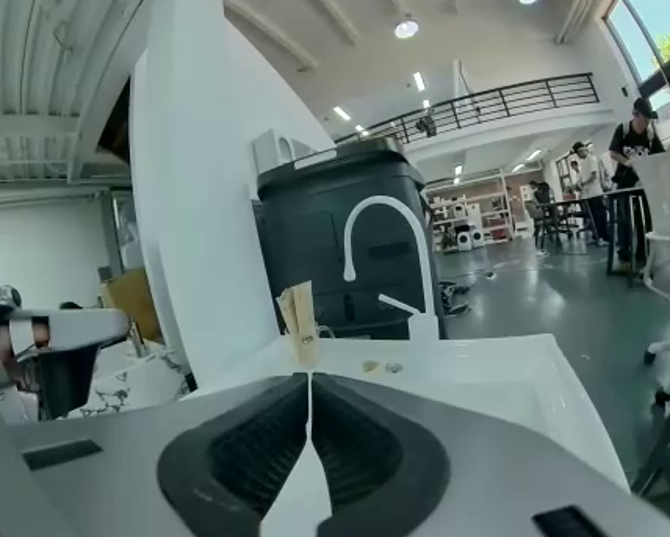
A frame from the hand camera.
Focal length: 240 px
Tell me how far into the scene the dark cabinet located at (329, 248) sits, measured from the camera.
29 in
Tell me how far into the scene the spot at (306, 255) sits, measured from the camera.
30 in
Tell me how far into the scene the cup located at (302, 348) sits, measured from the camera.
21 in
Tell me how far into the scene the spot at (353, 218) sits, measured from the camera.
21 in
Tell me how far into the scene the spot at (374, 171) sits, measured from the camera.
26 in
